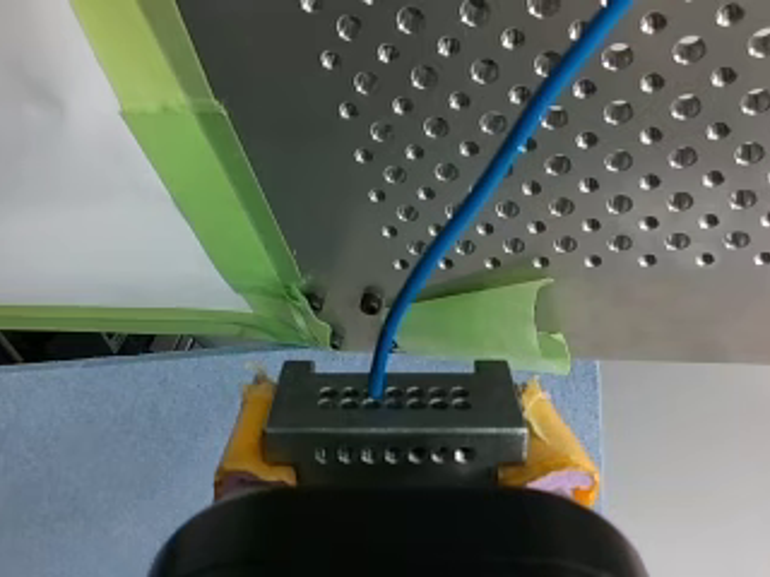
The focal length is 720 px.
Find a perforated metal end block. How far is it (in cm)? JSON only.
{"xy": [436, 436], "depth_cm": 11.1}
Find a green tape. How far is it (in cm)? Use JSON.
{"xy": [477, 323], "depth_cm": 32.5}
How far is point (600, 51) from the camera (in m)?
0.221
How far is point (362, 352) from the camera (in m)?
0.377
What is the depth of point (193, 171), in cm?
29.9
